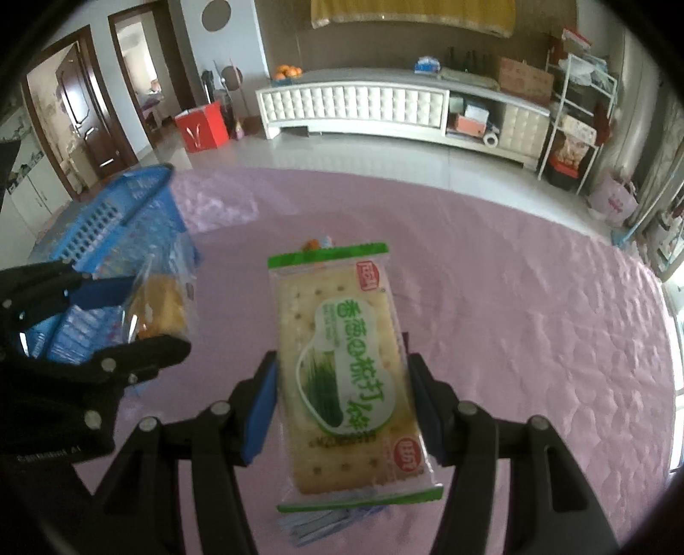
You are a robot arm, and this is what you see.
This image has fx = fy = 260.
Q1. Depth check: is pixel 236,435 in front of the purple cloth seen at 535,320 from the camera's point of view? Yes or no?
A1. Yes

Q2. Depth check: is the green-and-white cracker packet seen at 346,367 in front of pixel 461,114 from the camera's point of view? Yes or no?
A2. Yes

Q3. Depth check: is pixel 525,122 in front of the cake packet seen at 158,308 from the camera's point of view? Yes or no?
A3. No

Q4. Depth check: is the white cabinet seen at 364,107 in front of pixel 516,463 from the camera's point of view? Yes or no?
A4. No

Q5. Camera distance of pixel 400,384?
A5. 10.0 cm

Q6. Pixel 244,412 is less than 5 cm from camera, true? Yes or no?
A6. No

